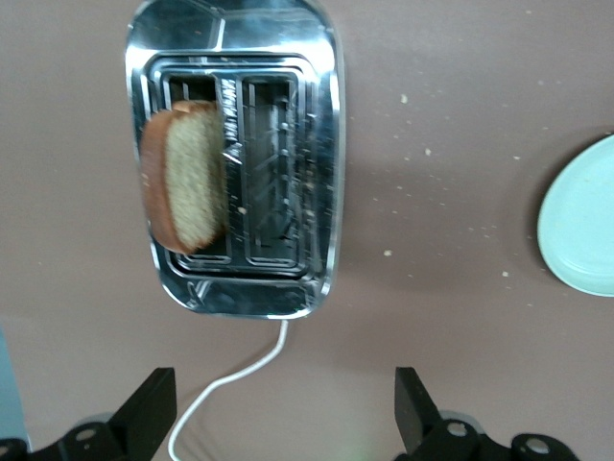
What depth would a depth sensor at the camera report for the toaster @ 236,154? A rough figure will do.
266 mm

Determine the distance from the point at 458,168 to the point at 411,278. A rough figure will do.
148 mm

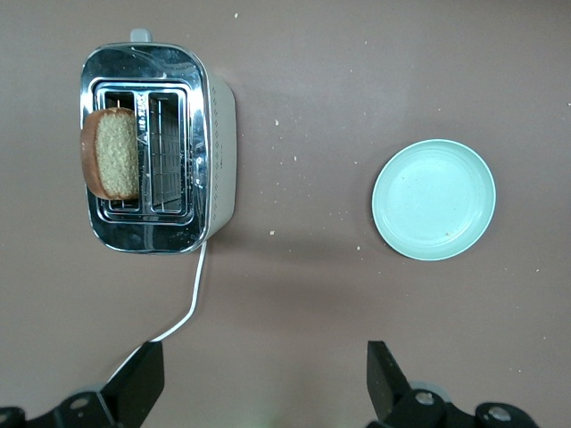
What depth would a depth sensor at the camera report for the toaster @ 215,134? A rough figure will do.
421 mm

Determine the distance from the point at 354,346 to the toaster @ 215,134. A rough figure will do.
448 mm

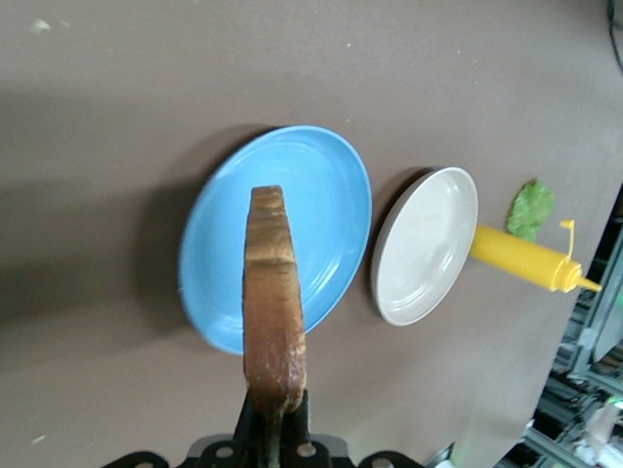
What depth would a depth sensor at the camera report for the blue plate @ 313,190? A rough figure will do.
413 mm

Determine the distance from the blue plate @ 313,190 to the slice @ 274,296. A rough figure will do.
272 mm

